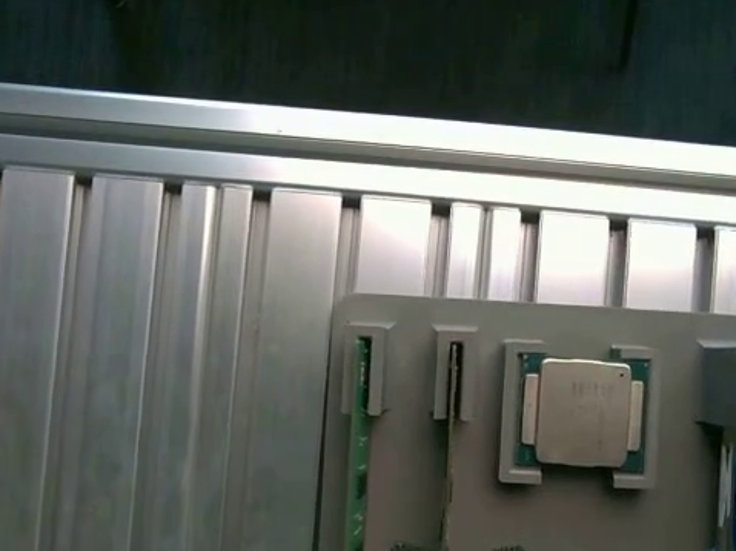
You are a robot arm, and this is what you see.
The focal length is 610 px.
**How wide is the square silver-lidded processor chip near (584,395), so I know how far to open the claw in inches?**
1.5 inches.

**Find the depth of the square silver-lidded processor chip near (584,395). (in inches)**
9.7 inches.

**For the log: distance between the grey parts holder near (612,548) and the square silver-lidded processor chip near (584,395) in inches?**
2.8 inches.

**Say the depth of the grey parts holder near (612,548). (in inches)**
10.2 inches.

